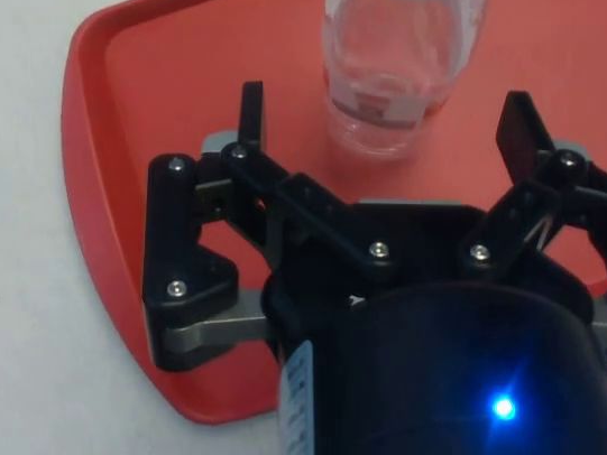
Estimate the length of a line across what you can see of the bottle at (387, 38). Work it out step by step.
Actual span ≈ 5.6 cm
Edges: (323, 38), (475, 38)
Span in the image = 475 - 323 = 152 px
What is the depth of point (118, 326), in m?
0.388
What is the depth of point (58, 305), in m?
0.420
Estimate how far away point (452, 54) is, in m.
0.245
